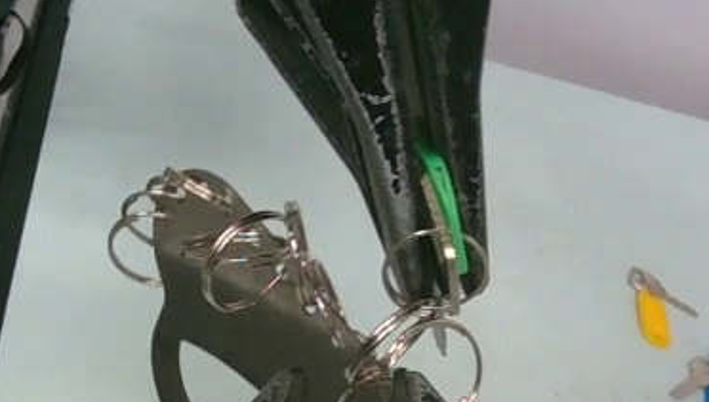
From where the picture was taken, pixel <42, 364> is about 35.5 centimetres away.
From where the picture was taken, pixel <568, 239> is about 56.6 centimetres away.
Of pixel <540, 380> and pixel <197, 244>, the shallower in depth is pixel <197, 244>.
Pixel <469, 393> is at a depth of 40.1 centimetres.
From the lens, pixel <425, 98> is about 13.5 centimetres away.
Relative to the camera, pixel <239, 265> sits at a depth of 16.8 centimetres.
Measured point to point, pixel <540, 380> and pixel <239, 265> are 32.6 centimetres apart.
